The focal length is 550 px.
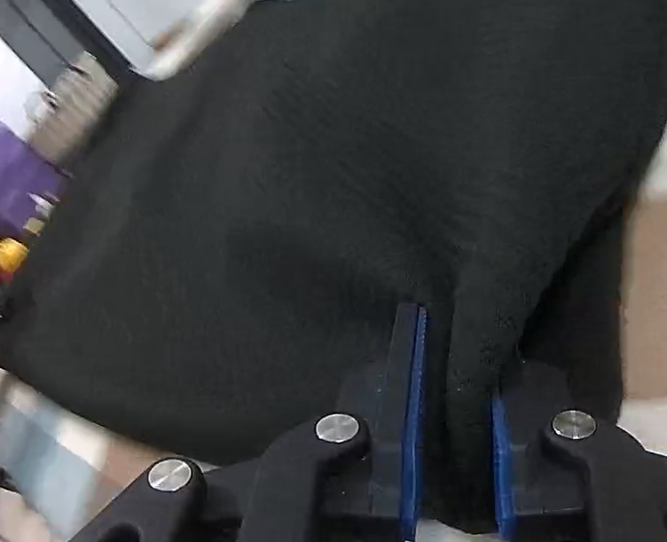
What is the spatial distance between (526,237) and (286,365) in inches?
3.79

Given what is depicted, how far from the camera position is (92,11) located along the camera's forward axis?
9.711ft

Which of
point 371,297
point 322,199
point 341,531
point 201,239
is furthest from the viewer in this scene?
point 201,239

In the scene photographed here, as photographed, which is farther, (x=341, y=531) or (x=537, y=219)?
(x=537, y=219)

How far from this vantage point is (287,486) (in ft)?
0.249

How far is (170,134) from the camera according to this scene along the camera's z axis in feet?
1.248

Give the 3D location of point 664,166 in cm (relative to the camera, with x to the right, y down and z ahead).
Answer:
(10.6, -3.2, 15.0)

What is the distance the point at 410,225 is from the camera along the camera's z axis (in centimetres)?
18.5

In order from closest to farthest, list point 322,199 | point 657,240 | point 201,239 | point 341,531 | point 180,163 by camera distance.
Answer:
point 341,531 → point 657,240 → point 322,199 → point 201,239 → point 180,163

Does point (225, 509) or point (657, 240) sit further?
point (657, 240)

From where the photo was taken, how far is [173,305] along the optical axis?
258 millimetres

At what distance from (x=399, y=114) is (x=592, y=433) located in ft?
0.543

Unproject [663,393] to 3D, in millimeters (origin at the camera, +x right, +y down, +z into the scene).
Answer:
(82, 35, 120)

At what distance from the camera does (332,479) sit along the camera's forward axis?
81 millimetres

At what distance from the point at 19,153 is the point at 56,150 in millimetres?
147

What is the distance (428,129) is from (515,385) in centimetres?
12.9

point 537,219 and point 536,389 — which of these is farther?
point 537,219

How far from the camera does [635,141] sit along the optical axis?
0.151 m

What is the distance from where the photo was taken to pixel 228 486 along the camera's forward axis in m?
0.082

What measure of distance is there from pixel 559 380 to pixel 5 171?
6.688 feet

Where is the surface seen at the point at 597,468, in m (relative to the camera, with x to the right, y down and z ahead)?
(0.037, 0.030, 0.070)

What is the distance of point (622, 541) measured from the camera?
57 mm
